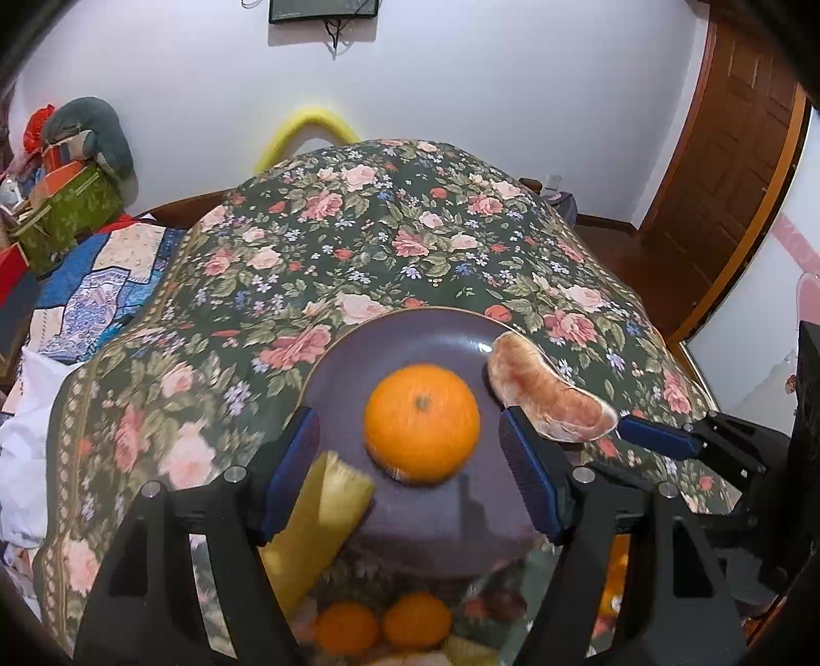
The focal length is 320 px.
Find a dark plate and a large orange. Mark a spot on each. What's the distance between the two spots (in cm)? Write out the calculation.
Dark plate: at (465, 525), depth ≈ 16.2 cm
Large orange: at (423, 421), depth ≈ 15.4 cm
Difference across the image ≈ 7.7 cm
Depth difference = 16.2 − 15.4 = 0.8 cm
Distance = √(difference across the image² + depth difference²) = √(7.7² + 0.8²) = 7.7 cm
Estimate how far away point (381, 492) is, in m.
0.173
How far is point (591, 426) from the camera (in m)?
0.171
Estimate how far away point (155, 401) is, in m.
0.178
